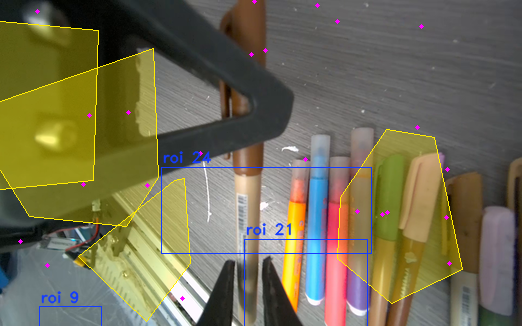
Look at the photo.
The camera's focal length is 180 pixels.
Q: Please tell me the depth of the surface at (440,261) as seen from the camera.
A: 12.8 centimeters.
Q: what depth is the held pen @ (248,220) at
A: 8.1 centimeters.
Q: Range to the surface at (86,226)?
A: 29.1 centimeters.
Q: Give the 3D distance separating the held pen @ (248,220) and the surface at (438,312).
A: 15.9 centimeters.
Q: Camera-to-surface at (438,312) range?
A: 12.7 centimeters.
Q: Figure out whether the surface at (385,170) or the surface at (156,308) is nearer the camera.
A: The surface at (385,170).
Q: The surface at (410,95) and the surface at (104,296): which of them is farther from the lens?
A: The surface at (104,296).
